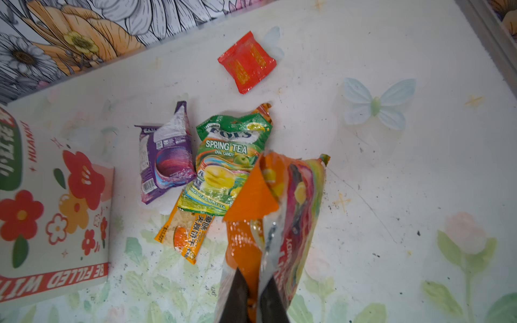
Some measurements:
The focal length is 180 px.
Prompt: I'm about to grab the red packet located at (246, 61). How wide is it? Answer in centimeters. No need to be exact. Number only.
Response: 7

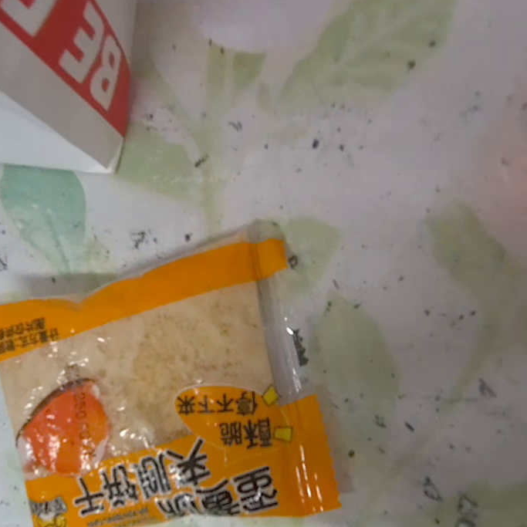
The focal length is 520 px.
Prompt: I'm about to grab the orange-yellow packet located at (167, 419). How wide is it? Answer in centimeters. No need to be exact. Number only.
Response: 9

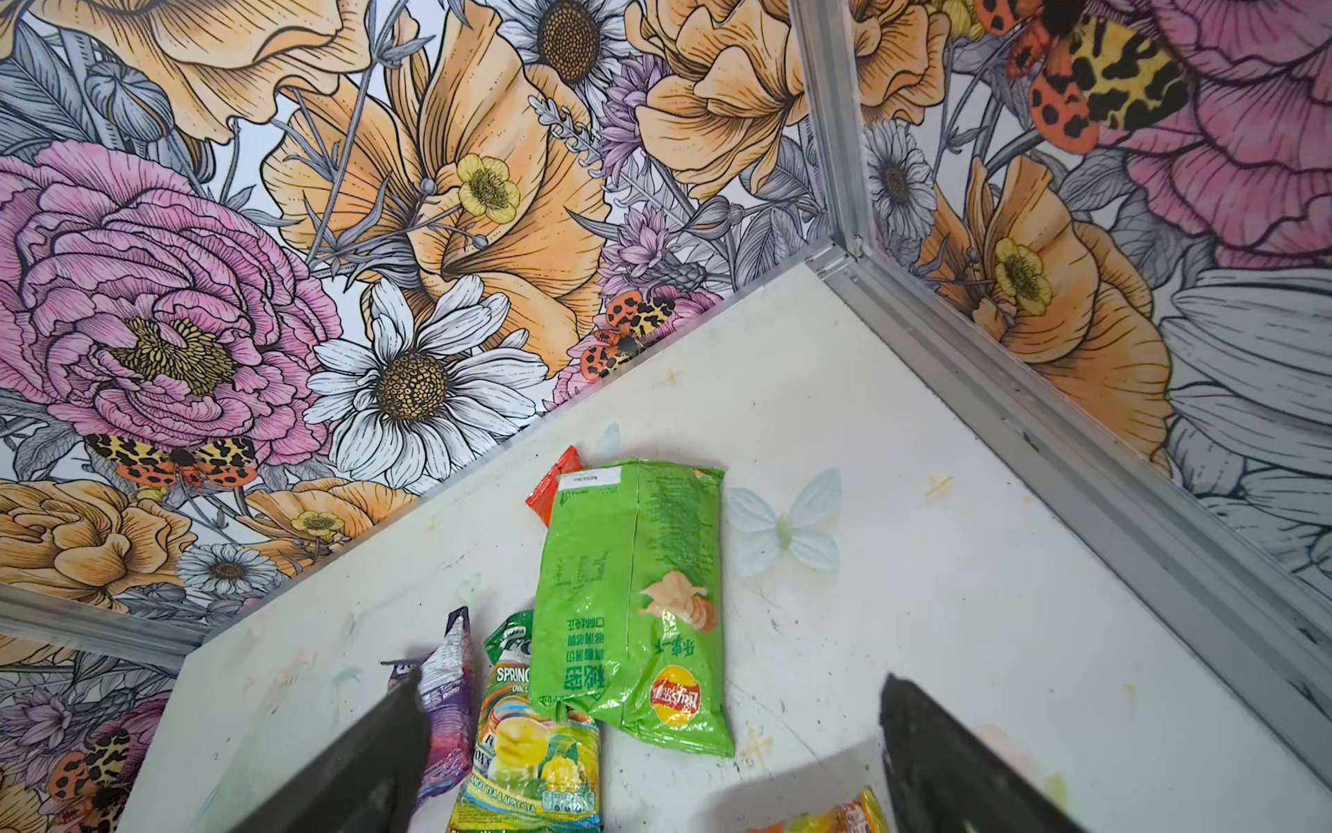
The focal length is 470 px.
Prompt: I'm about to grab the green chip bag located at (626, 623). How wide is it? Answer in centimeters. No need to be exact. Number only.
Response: 16

